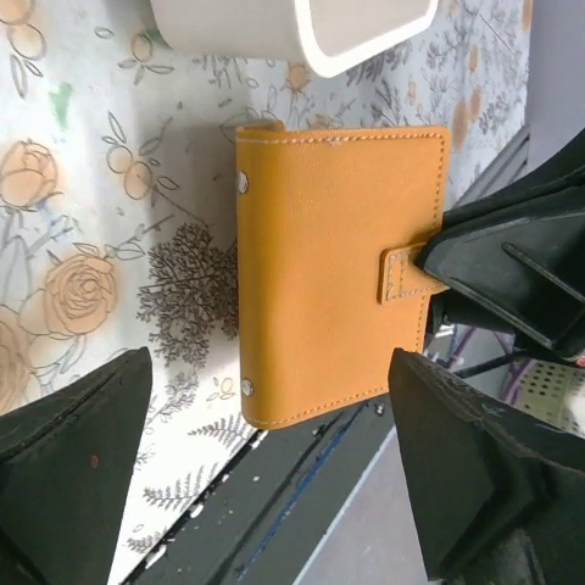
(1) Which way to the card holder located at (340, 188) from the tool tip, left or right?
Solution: right
